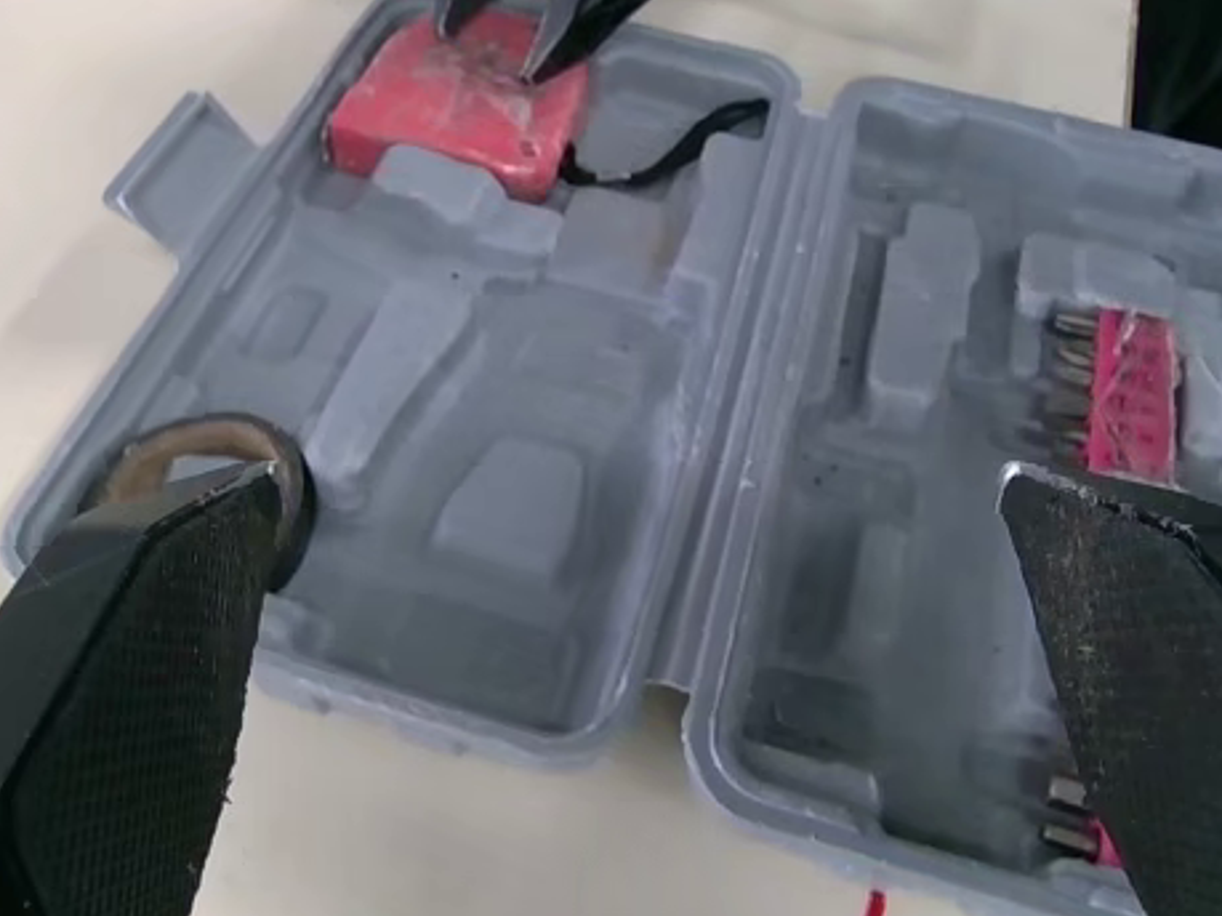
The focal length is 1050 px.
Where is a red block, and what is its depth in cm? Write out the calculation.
Location: (453, 99)
Edge pixels: (357, 82), (581, 117)
Size in pixels = sqrt((581 - 357)^2 + (117 - 82)^2) = 227 px
Physical size ≈ 5.8 cm
Distance = focal length * physical size / size in pixels = 1050 * 5.8 / 227 = 26.8 cm
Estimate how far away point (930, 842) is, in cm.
17.7
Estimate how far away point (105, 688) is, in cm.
6.6
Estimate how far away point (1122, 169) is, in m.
0.265
